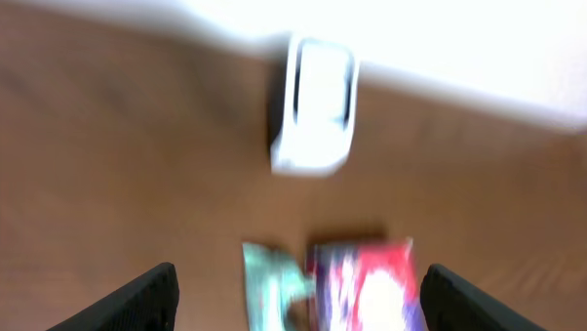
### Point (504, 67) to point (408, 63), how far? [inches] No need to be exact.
roughly 7 inches

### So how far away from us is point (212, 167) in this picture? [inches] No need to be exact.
roughly 14 inches

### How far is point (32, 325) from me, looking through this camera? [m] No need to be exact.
roughly 0.25 meters

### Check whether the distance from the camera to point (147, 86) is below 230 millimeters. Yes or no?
no

